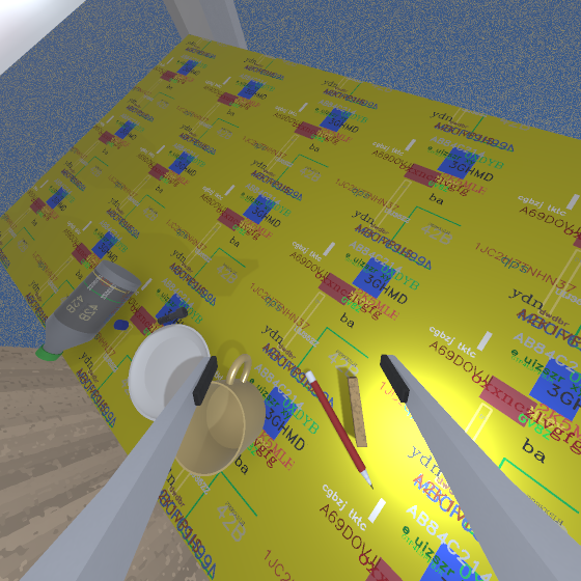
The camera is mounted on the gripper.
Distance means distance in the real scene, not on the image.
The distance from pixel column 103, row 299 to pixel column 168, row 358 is 144mm.
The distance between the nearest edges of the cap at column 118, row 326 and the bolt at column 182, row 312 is 69mm.
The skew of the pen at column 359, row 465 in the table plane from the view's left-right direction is 60 deg.
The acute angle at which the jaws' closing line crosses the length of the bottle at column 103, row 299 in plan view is 50 deg.
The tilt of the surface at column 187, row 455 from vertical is 1 deg.
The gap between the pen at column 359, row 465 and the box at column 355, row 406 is 5mm.
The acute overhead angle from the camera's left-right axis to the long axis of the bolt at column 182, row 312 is 18 deg.
